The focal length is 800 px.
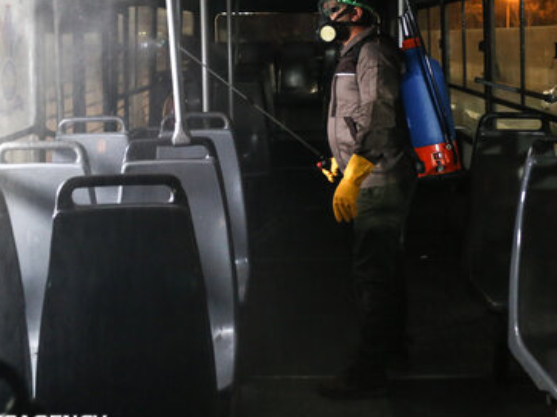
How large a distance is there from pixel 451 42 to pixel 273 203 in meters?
3.15

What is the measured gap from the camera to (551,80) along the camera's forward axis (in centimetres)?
545

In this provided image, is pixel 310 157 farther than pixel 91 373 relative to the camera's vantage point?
Yes

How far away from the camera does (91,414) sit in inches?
92.3

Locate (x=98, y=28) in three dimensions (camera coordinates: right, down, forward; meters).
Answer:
(-1.49, -1.49, 6.56)

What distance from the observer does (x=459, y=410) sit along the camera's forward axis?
147 inches

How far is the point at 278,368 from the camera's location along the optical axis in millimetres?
4178

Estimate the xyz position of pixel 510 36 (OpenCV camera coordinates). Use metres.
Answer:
(2.02, -1.50, 6.83)

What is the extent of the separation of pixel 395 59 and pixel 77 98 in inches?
128

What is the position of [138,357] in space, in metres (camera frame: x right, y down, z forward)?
(-0.40, 0.42, 2.29)

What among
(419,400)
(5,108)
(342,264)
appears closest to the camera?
(419,400)

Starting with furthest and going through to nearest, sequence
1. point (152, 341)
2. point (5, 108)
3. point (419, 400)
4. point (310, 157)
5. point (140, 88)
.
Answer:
point (310, 157), point (140, 88), point (5, 108), point (419, 400), point (152, 341)

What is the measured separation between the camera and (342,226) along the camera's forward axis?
723cm

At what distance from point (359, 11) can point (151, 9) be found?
15.4 ft

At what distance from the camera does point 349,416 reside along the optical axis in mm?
3671

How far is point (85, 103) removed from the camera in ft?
20.6

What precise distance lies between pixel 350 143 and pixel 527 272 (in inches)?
43.4

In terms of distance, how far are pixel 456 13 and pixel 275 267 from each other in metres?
4.55

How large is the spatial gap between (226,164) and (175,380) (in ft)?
7.59

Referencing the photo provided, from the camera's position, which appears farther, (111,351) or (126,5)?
(126,5)

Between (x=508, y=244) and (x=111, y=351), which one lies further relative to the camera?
(x=508, y=244)

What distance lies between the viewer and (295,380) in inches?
159

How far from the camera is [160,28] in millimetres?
8613
